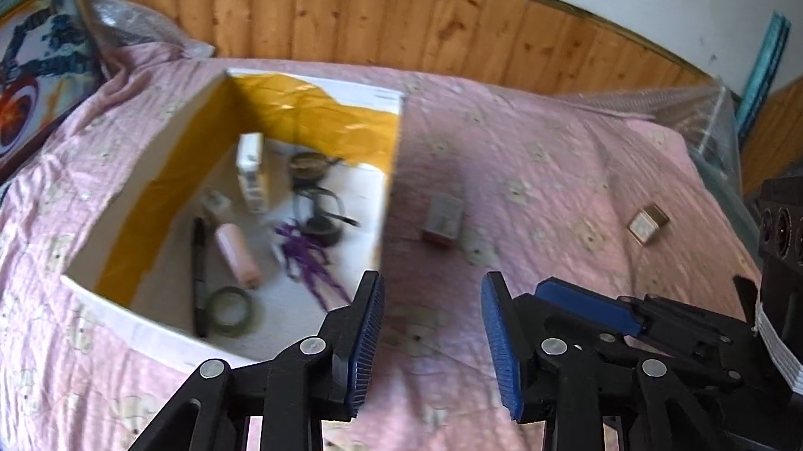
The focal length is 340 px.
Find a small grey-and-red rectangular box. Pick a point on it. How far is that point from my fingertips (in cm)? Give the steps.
Where the fingertips would meet: at (428, 282), depth ≈ 13.1 cm
Small grey-and-red rectangular box: at (444, 220), depth ≈ 39.2 cm
Ahead = object depth - fingertip depth = 39.2 - 13.1 = 26.1 cm
Right of the fingertips ≈ 1.7 cm
Down from the fingertips ≈ -0.3 cm
Straight-line distance = √(ahead² + right² + down²) = √(26.1² + 1.7² + (-0.3)²) = 26.2 cm
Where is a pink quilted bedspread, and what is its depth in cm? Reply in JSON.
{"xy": [545, 169], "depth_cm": 53.8}
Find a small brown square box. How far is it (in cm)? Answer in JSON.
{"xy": [648, 224], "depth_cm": 44.5}
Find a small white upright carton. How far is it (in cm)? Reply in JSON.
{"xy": [250, 171], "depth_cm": 30.7}
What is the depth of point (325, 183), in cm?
40.6
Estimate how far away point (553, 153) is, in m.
0.581
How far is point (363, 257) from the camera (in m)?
0.348
